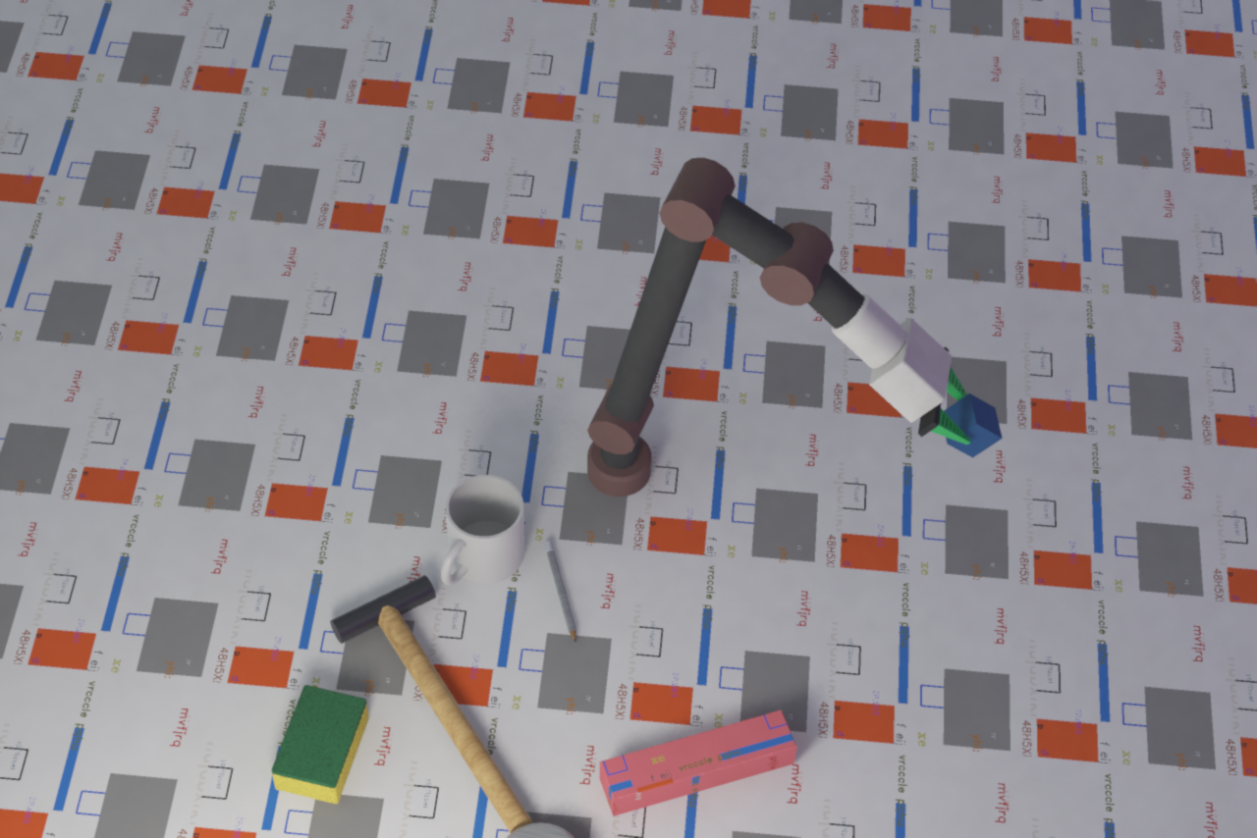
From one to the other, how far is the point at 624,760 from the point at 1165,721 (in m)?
0.560

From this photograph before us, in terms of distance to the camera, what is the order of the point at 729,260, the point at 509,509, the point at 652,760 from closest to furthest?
the point at 652,760 < the point at 509,509 < the point at 729,260

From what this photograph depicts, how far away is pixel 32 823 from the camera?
2.239 metres

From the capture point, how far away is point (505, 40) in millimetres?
2902

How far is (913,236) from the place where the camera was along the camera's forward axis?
107.13 inches

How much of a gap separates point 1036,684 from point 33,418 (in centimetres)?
112.8

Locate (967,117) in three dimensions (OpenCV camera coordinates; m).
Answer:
(0.422, -0.375, 2.841)

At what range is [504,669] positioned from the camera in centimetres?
235.5

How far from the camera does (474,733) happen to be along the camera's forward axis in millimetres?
2286

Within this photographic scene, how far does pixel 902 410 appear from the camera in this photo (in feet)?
7.118

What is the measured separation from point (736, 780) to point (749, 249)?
0.546 m

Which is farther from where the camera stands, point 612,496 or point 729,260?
point 729,260

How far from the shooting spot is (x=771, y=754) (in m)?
2.263

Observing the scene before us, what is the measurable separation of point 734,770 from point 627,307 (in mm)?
621

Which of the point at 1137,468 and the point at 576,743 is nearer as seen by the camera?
the point at 576,743

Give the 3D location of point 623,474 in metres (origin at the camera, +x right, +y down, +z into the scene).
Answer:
(-0.006, 0.060, 2.462)

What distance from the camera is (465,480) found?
7.842ft
